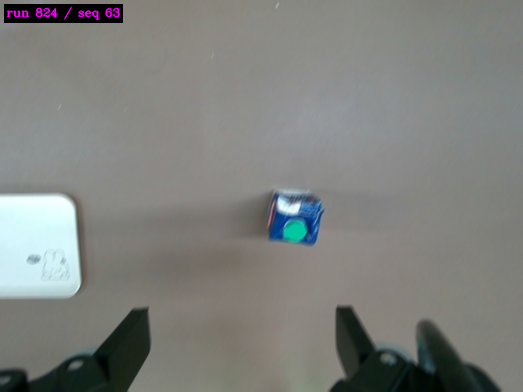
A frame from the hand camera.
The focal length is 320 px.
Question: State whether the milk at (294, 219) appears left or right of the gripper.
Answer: right

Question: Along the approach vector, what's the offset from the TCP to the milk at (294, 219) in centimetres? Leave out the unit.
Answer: 28.3

